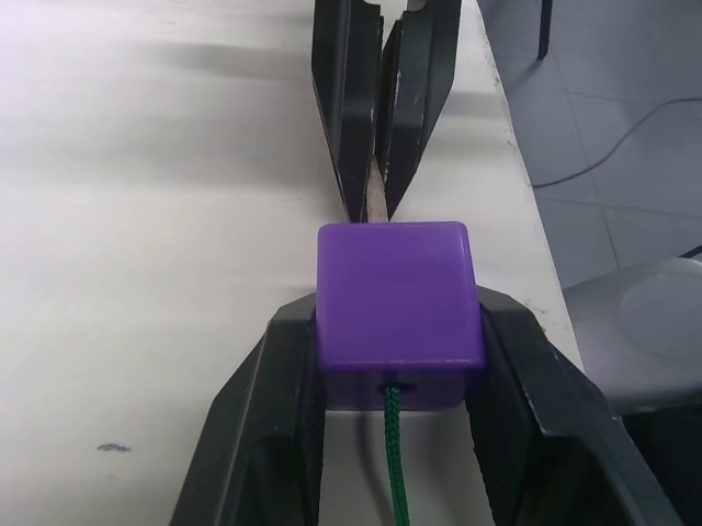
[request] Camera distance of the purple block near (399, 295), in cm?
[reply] It's roughly 7.6 centimeters from the lens.
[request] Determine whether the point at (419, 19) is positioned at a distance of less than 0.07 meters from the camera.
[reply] No.
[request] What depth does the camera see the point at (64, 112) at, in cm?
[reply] 13.3 centimeters from the camera.
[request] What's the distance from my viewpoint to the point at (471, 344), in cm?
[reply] 7.1 centimeters, roughly.
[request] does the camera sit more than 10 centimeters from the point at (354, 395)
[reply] No.
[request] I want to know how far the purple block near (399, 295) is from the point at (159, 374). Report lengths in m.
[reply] approx 0.057 meters
